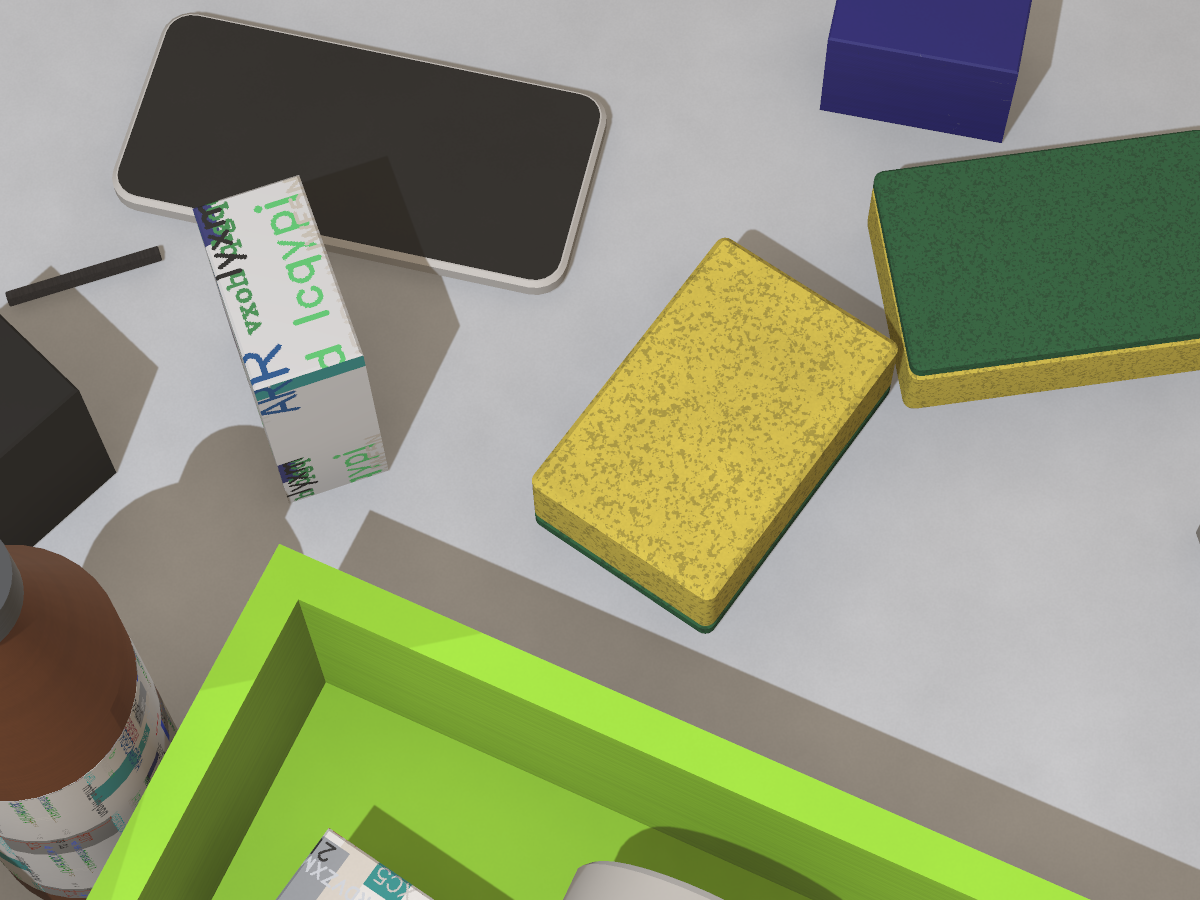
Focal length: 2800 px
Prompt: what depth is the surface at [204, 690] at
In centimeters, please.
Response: The surface at [204, 690] is at a depth of 75.1 cm.

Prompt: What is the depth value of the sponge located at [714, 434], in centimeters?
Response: The range from the camera to the sponge located at [714, 434] is 82.4 cm.

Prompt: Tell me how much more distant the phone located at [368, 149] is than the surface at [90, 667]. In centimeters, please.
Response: Taking the surface at [90, 667] as the reference, the phone located at [368, 149] is farther away by 21.0 cm.

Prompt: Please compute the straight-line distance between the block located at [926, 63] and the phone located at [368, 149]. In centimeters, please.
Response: The segment joining the block located at [926, 63] and the phone located at [368, 149] has a length of 17.8 cm.

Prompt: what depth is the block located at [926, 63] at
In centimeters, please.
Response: The estimated depth of the block located at [926, 63] from the camera is 86.3 cm.

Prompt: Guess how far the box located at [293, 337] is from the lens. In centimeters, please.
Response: From the lens, the box located at [293, 337] is about 78.0 cm away.

